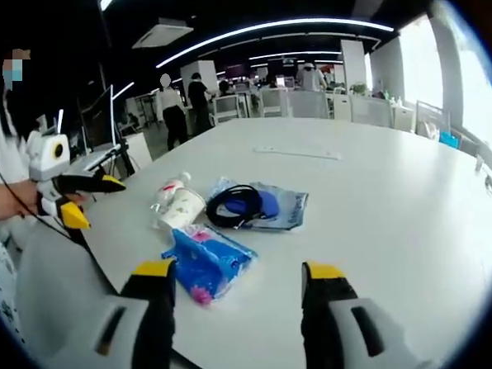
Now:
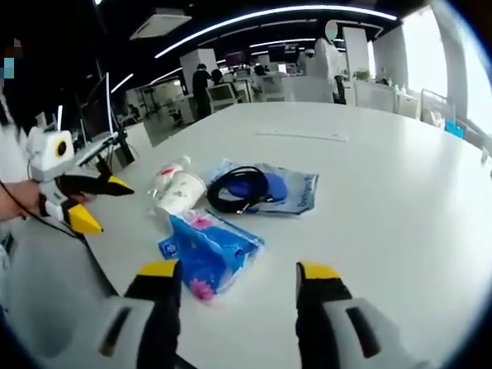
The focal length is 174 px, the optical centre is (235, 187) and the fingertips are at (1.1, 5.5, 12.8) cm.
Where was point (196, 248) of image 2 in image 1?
[196, 259]
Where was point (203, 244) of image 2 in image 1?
[202, 256]
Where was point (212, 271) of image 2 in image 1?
[210, 279]
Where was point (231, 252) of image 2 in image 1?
[227, 262]
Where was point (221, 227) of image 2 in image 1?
[219, 240]
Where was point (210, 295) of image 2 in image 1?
[208, 299]
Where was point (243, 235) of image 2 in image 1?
[239, 248]
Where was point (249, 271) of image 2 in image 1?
[243, 280]
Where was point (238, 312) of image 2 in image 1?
[236, 316]
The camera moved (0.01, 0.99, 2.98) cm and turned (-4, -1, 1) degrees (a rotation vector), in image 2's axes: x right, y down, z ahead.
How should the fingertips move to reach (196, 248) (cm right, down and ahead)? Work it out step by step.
Same point in image 1: (196, 259)
Lens distortion: small
With the camera's turn undone = (196, 259) rotated by (4, 1, -1) degrees = (201, 246)
Parallax in x = 201 - 196 = 5 px, too small to triangulate
Depth ≈ 22.1 cm
Right of the camera ≈ -5.3 cm
Down from the camera ≈ 8.3 cm
Offset = (right, down, depth) - fingertips = (-5.3, 8.3, 22.1) - (1.1, 5.5, 12.8) = (-6.4, 2.8, 9.3) cm
Would closing now pinch that exact spot? no
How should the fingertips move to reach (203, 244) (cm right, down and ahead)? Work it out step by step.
Same point in image 1: (202, 256)
Lens distortion: small
With the camera's turn undone = (202, 256) rotated by (4, 1, -1) degrees = (207, 243)
Parallax in x = 207 - 203 = 4 px, too small to triangulate
Depth ≈ 21.3 cm
Right of the camera ≈ -4.2 cm
Down from the camera ≈ 7.4 cm
Offset = (right, down, depth) - fingertips = (-4.2, 7.4, 21.3) - (1.1, 5.5, 12.8) = (-5.3, 1.9, 8.5) cm
Would closing now pinch that exact spot? no
